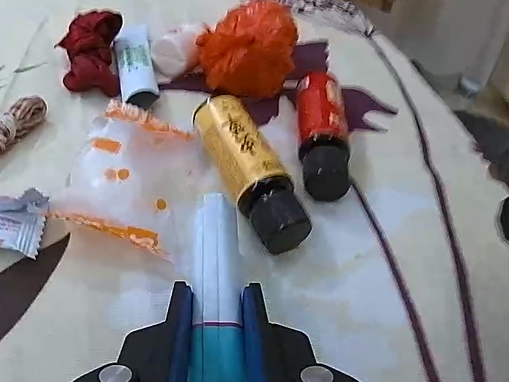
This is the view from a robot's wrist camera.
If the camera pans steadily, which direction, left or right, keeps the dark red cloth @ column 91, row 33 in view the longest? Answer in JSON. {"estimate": "left"}
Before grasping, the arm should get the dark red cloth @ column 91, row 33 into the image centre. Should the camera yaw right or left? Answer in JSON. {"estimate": "left"}
